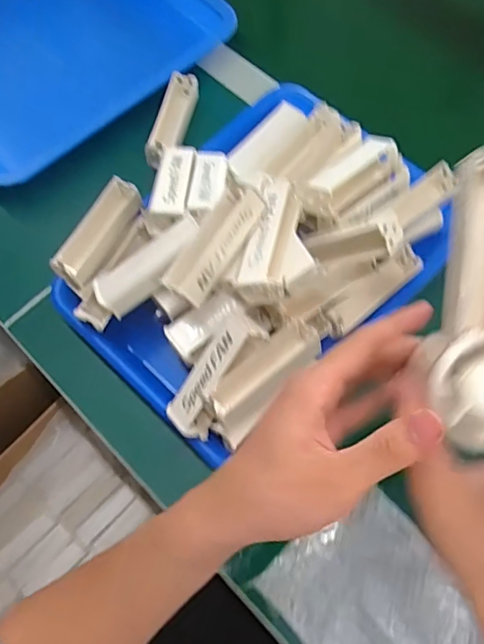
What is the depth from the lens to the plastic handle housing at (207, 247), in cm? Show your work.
Opposite edges: (255, 190), (178, 296)
Physical span across the line of sight ≈ 10.0 cm
Span in the image = sqrt((255 - 178)^2 + (296 - 190)^2) = 131 px
Focal length ≈ 520 px
Depth = focal length * physical span / span in the image = 520 * 10.0 / 131 = 39.7 cm
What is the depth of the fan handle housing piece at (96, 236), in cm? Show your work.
Opposite edges: (134, 185), (64, 281)
Physical span across the line of sight ≈ 10.7 cm
Span in the image = sqrt((134 - 64)^2 + (281 - 185)^2) = 119 px
Depth = focal length * physical span / span in the image = 520 * 10.7 / 119 = 46.8 cm
